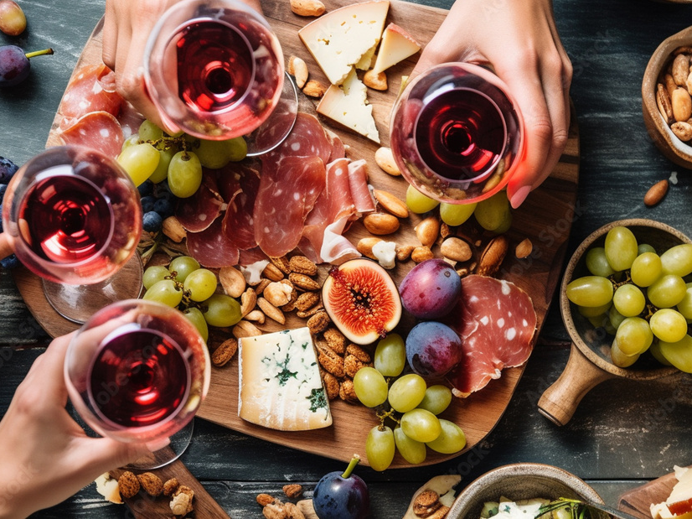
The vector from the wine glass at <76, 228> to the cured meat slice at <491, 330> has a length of 11 inches.
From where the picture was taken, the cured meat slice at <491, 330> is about 25 inches away.
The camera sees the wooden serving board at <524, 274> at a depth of 25 inches.
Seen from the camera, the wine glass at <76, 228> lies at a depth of 22 inches.
